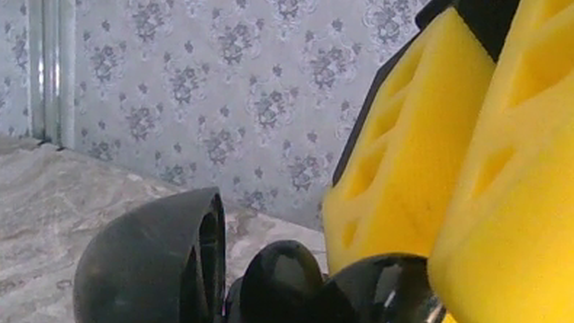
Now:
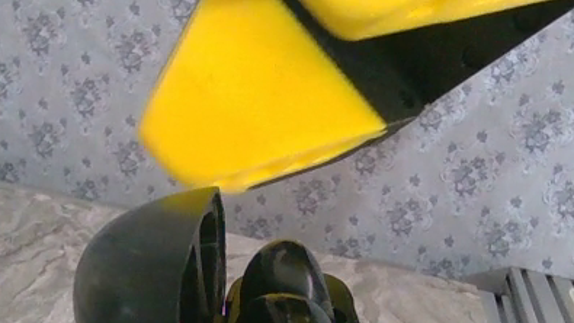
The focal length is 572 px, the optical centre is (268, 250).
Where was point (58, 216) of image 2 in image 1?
[149, 196]
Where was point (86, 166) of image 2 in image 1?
[177, 152]
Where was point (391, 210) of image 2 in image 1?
hidden
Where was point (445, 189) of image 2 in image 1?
hidden
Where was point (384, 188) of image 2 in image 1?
hidden
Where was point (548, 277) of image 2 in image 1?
out of view
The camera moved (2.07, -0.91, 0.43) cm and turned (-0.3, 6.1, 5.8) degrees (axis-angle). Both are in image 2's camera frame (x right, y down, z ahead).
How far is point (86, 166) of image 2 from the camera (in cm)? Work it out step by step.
Match in image 1: (177, 152)
Lens distortion: small
Corrected for the turn = (177, 152) rotated by (0.3, -6.1, -5.8) degrees = (103, 160)
Disparity in x = 103 − 86 = 17 px
Pixels from centre = 103 − 268 = -165 px
Depth = (focal length × move right − pixels from centre × move ahead) ÷ disparity = (572 × 2.07 − (-165) × 0.43) ÷ 17 = (1184.04 − (-70.95)) ÷ 17 = 1254.99 ÷ 17 = 73.8 cm
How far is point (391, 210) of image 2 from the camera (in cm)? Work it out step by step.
Match in image 1: hidden, so can't triangulate
Estimated depth ≈ 66.7 cm
